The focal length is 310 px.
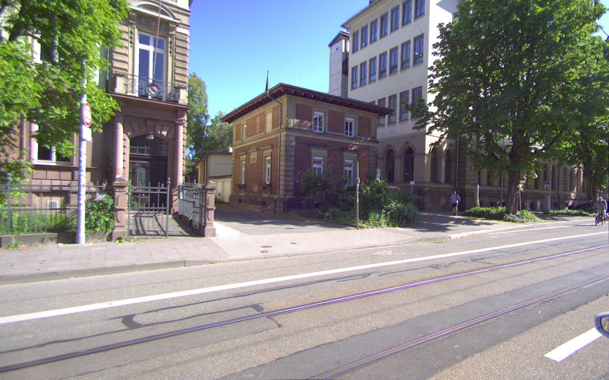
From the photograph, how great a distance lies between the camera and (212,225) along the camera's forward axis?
11.6 m

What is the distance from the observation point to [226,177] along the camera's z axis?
27812 mm

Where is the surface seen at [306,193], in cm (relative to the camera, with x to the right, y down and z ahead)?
(-2, 9, 1764)

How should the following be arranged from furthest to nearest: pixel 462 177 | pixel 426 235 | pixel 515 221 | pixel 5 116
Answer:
pixel 462 177 > pixel 515 221 > pixel 426 235 > pixel 5 116

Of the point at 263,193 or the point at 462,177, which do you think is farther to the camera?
the point at 462,177

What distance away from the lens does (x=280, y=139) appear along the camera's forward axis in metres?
19.2

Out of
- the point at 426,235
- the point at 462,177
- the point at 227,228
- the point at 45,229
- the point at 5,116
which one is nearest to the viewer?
the point at 5,116

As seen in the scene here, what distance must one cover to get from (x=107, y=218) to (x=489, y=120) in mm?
18843

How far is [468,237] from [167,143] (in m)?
13.5

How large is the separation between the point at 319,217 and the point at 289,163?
177 inches

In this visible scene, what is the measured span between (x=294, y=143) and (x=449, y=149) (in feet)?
54.1

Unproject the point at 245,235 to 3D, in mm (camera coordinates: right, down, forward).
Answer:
(-2001, 1345, 10227)

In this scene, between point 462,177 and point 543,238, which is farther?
point 462,177

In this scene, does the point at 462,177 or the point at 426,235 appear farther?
the point at 462,177

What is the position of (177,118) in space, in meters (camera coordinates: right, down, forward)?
(-6.00, -3.31, 14.52)

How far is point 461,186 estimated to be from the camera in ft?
91.6

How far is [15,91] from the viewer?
5931 mm

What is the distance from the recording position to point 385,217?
14381 millimetres

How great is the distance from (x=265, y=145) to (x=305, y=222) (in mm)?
8165

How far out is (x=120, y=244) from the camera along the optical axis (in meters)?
7.88

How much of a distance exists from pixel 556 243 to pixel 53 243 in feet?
47.5

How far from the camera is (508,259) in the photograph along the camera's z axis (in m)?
7.50

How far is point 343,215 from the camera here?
1502 cm
